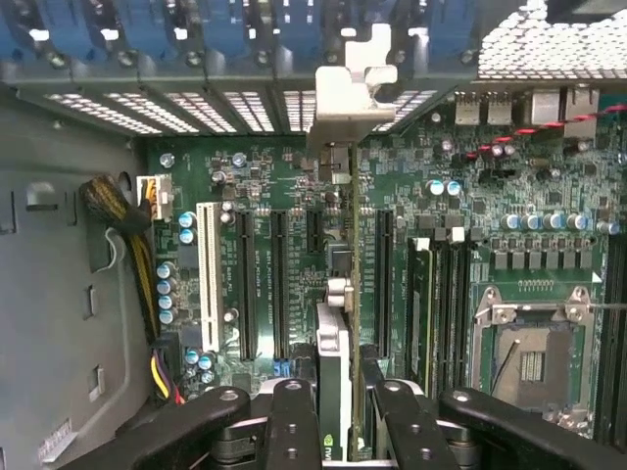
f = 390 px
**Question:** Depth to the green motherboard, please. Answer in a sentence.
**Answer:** I'd estimate 0.233 meters.

